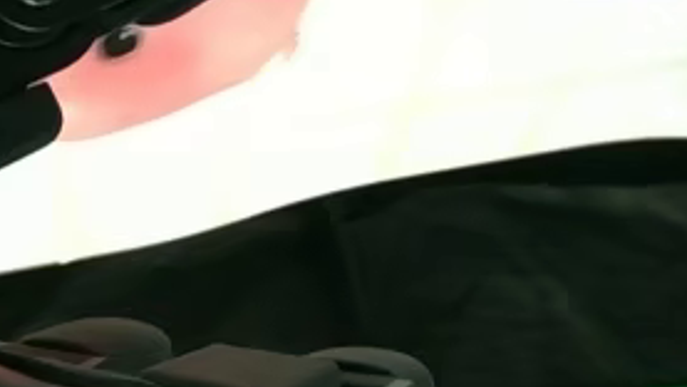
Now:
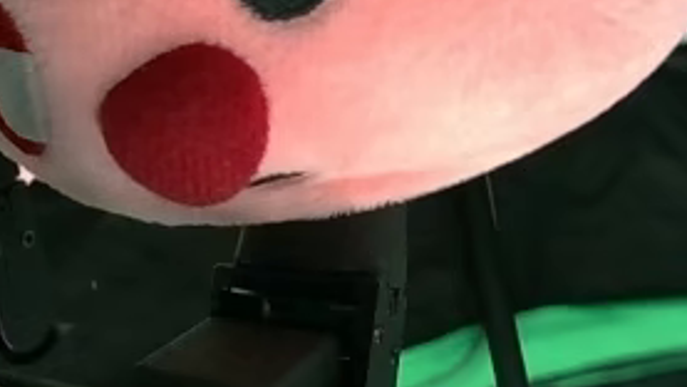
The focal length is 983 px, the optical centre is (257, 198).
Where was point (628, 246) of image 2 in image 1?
[485, 354]
